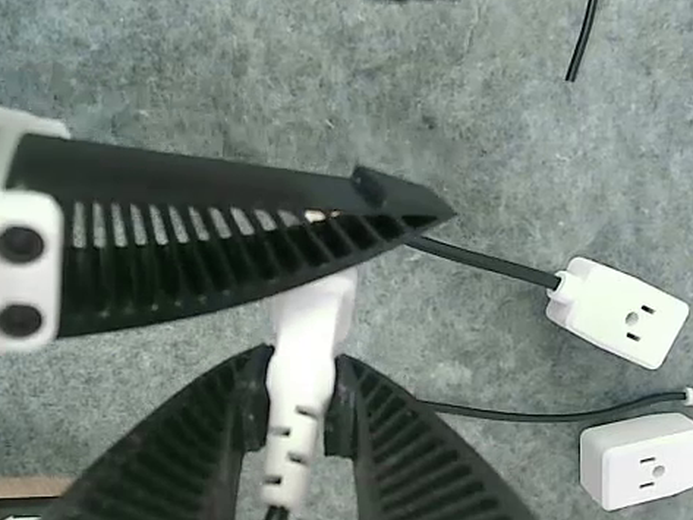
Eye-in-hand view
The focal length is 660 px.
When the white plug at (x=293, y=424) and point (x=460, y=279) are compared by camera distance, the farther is point (x=460, y=279).
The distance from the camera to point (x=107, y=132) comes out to 237 mm.
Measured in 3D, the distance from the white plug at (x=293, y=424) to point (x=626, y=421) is 224 mm.
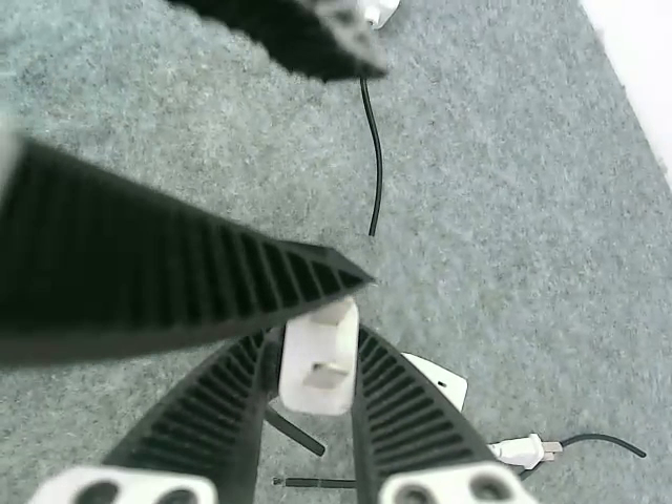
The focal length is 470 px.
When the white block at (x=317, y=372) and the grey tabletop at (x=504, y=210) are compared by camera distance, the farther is the grey tabletop.
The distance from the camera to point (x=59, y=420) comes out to 209 mm.
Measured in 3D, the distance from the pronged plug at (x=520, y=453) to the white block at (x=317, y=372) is 236 mm.
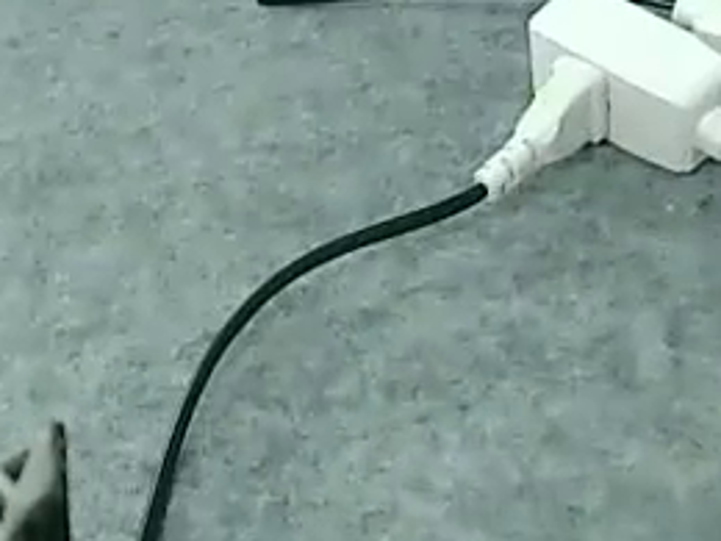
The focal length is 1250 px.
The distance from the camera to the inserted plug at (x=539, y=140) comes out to 309 mm.
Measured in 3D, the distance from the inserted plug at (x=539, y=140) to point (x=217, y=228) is 87 mm.
